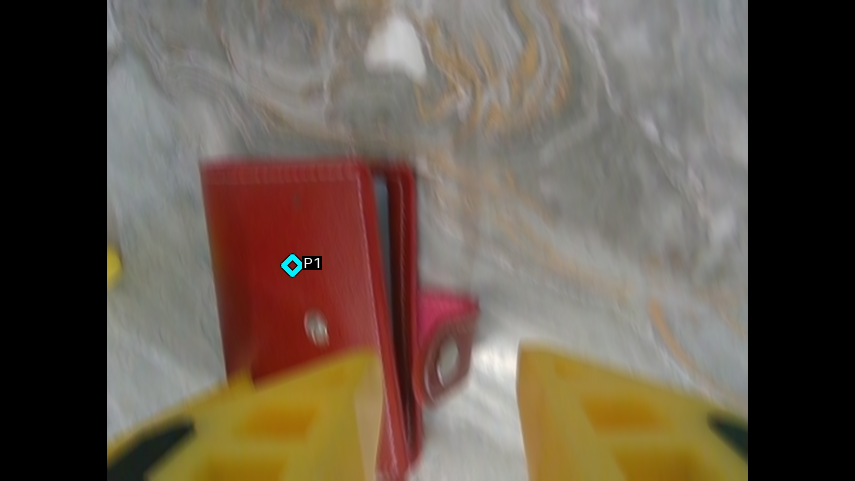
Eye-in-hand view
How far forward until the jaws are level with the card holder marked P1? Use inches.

2.1

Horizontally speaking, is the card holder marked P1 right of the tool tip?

nope

